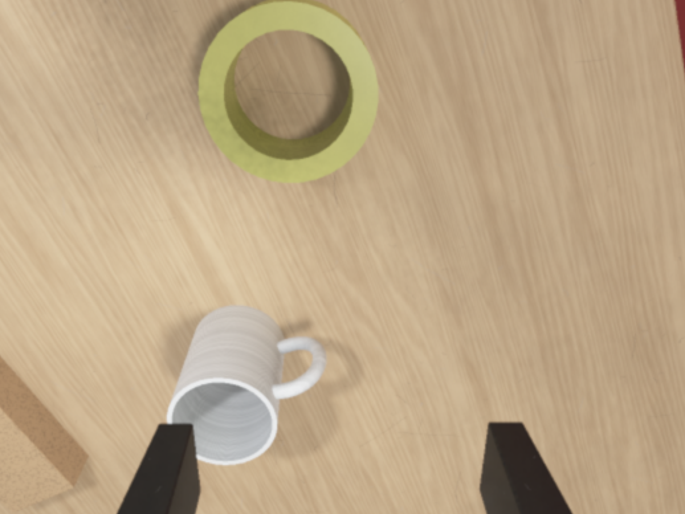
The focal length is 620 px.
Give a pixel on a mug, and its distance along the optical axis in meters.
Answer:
(248, 363), 0.416 meters

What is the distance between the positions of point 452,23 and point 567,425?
34.7cm

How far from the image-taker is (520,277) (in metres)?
0.473

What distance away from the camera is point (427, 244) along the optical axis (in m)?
0.459

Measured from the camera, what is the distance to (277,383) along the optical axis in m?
0.434

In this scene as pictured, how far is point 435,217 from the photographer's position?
0.450 meters

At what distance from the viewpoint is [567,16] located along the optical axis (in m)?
0.392

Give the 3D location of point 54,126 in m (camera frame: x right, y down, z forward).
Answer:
(-0.195, -0.088, 0.413)

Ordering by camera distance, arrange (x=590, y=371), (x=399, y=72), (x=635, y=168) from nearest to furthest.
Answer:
(x=399, y=72) → (x=635, y=168) → (x=590, y=371)

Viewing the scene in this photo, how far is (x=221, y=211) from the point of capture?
0.443 m

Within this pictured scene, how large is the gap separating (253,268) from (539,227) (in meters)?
0.212

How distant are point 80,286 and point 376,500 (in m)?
0.321

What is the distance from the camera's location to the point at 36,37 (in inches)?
15.28

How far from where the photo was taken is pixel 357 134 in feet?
1.223

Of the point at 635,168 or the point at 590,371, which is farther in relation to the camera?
the point at 590,371

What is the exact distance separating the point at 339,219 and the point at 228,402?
167 millimetres

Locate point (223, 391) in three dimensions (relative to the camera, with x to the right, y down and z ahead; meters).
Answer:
(-0.094, 0.106, 0.489)
